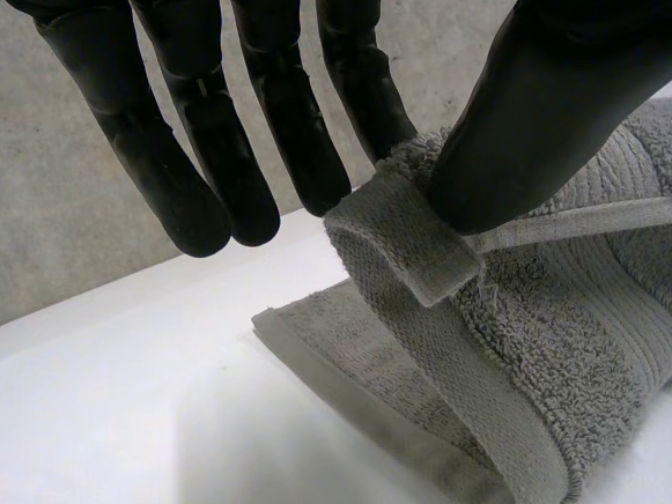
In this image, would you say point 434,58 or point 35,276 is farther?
point 434,58

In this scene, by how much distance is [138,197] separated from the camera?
625mm

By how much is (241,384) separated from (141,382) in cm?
9.4

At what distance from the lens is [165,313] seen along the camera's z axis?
45.3 cm

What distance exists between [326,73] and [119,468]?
1.897 ft

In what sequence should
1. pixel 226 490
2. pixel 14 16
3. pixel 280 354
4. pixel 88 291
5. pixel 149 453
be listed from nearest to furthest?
pixel 226 490 < pixel 149 453 < pixel 280 354 < pixel 14 16 < pixel 88 291

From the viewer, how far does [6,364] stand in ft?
1.506

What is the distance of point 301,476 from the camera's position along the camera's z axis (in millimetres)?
207

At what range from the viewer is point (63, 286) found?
62.2 centimetres

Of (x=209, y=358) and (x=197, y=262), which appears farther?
(x=197, y=262)

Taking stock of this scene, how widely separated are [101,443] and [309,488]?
153 mm

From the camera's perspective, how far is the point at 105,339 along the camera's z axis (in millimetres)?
436

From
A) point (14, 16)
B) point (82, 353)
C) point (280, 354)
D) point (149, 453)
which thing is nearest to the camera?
point (149, 453)

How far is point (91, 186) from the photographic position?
23.74 inches

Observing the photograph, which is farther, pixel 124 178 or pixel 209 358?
pixel 124 178

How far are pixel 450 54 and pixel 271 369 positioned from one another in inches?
24.44

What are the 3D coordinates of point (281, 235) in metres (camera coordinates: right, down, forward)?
(-0.072, -0.022, 0.599)

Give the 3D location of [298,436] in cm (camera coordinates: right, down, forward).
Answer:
(-1.9, 9.4, 23.0)

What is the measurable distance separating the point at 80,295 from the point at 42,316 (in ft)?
0.172

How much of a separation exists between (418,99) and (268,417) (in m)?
0.604

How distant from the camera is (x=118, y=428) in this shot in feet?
0.936

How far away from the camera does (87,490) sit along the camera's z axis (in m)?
0.239

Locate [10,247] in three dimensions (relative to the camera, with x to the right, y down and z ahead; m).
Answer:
(-0.431, -0.005, 0.590)
